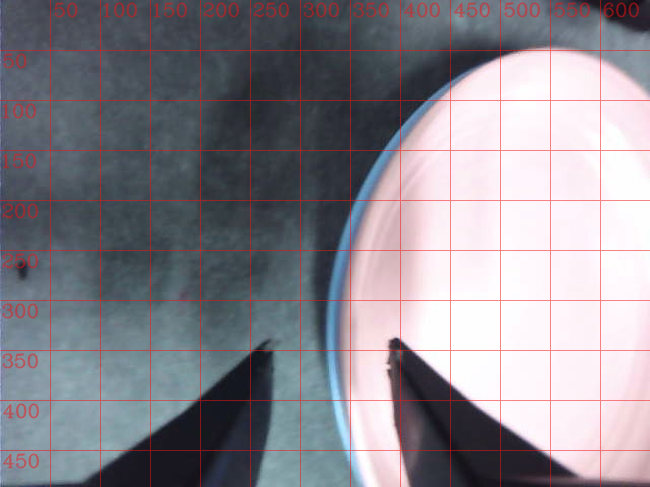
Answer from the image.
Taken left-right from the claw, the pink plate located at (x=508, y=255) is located 0.070 m to the right.
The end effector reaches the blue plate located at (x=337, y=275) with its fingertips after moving 0.001 m to the right, 0.012 m up and 0.024 m forward.
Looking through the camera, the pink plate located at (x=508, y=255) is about 0.187 m away.
